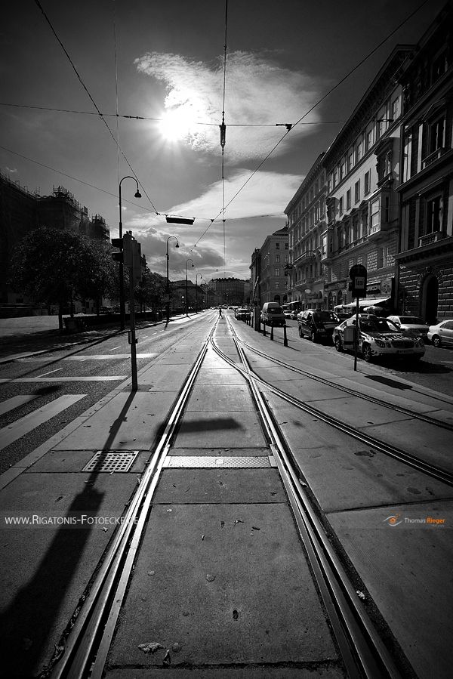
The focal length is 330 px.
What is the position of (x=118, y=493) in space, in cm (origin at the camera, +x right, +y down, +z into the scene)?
(-108, 154, 335)

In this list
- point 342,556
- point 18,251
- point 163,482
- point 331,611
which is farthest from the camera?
point 18,251

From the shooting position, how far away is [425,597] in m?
2.11

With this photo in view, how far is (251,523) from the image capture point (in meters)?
2.88

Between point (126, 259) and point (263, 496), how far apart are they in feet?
18.8

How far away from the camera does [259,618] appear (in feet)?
6.50

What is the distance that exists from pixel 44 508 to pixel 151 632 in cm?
172

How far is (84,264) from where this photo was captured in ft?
78.3

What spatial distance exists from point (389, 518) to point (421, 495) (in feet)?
1.99

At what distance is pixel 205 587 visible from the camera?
7.25 feet

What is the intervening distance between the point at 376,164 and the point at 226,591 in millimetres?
36002

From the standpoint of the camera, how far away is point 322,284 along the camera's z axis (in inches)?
1855

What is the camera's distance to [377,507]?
3.09 m

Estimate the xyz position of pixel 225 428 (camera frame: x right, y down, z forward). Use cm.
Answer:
(-2, 137, 513)

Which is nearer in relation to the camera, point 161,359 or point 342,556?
point 342,556

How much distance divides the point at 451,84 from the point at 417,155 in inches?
178

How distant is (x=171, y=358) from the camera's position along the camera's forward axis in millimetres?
12500

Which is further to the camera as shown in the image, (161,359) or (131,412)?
(161,359)

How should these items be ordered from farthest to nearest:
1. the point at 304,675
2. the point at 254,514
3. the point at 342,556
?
the point at 254,514, the point at 342,556, the point at 304,675

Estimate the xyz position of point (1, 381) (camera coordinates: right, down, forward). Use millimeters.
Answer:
(-5912, 1113, 8805)

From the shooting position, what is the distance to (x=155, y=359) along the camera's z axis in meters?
12.4

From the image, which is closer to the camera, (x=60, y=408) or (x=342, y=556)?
(x=342, y=556)

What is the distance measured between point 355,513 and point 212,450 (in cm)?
191
